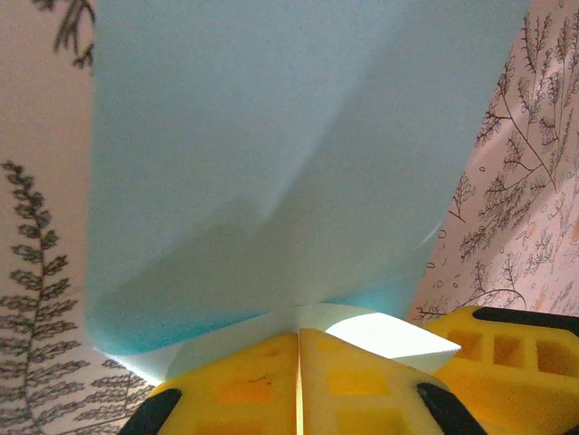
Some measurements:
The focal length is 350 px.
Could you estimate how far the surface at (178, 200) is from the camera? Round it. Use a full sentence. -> From the lens, the surface at (178, 200) is about 6 centimeters away.
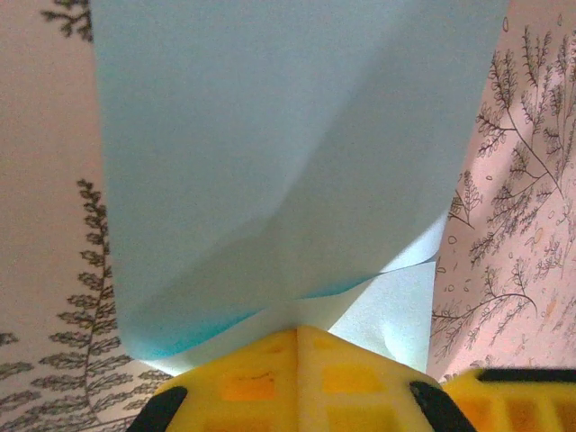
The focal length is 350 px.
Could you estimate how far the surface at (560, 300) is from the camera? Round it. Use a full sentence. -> From the lens, the surface at (560, 300) is about 25 centimeters away.
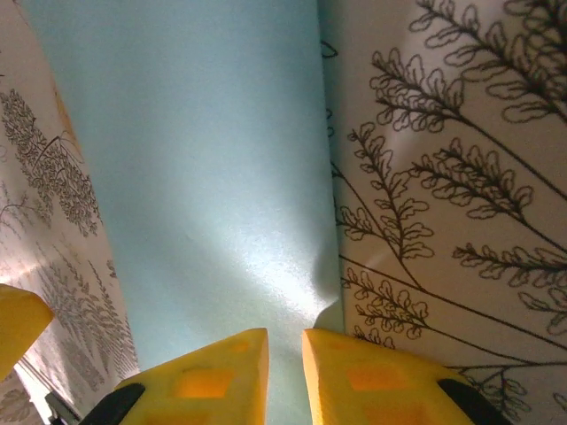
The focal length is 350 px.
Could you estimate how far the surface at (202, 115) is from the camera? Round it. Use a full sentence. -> From the lens, the surface at (202, 115) is about 8 centimeters away.
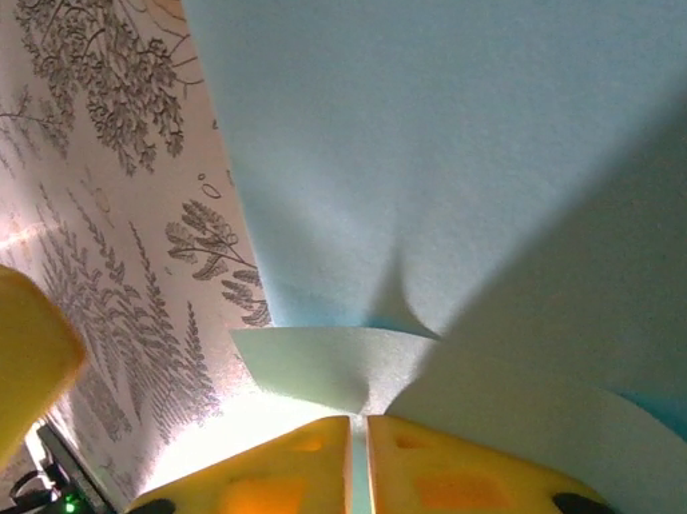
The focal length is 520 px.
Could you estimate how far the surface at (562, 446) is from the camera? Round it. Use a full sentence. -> From the lens, the surface at (562, 446) is about 7 centimeters away.
